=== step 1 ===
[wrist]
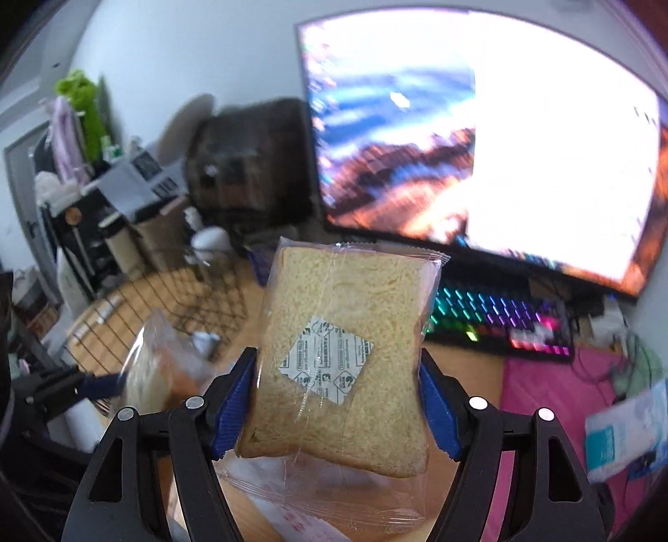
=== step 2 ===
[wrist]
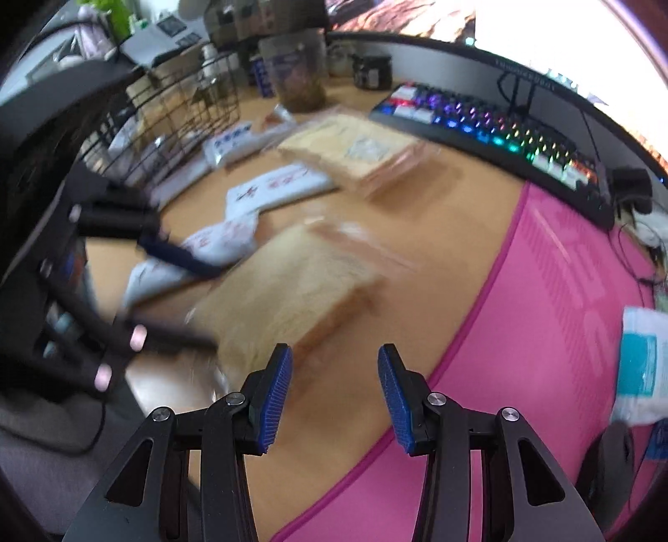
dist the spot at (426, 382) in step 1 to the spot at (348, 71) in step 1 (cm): 32.7
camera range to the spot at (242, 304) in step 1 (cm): 43.5
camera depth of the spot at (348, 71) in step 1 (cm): 23.5
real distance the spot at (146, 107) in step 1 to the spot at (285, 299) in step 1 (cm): 105.1
